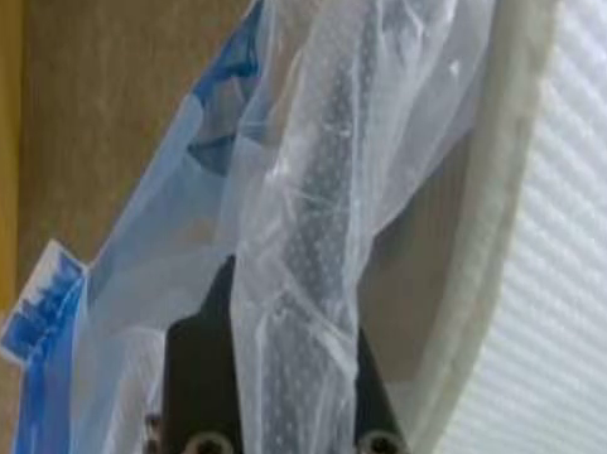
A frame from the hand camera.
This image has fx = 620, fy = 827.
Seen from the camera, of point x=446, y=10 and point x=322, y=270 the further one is point x=446, y=10.
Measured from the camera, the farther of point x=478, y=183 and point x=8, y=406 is point x=8, y=406.
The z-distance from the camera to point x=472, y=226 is 0.147 m.
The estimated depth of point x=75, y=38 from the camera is 0.653 m.
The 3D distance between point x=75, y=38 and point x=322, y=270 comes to 0.618 m.
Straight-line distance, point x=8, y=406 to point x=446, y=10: 0.465 m.
